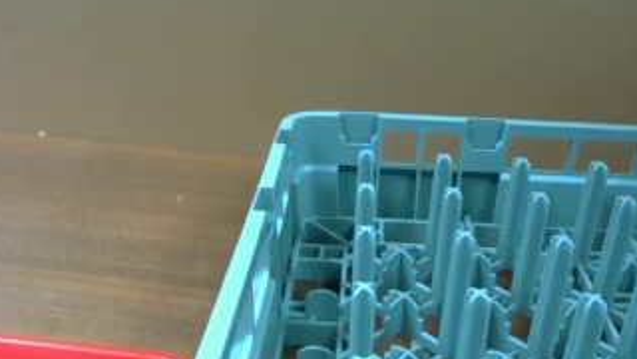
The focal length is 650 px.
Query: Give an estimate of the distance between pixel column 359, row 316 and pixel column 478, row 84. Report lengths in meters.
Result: Around 0.355m.
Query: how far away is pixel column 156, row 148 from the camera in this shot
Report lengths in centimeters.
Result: About 67.5cm.
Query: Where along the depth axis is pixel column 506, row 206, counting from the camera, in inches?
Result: I'd estimate 18.2in.
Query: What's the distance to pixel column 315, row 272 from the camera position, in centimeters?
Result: Roughly 45.6cm.
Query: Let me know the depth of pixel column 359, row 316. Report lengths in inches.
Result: The depth is 11.6in.
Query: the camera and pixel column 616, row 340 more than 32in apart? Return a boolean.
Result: false
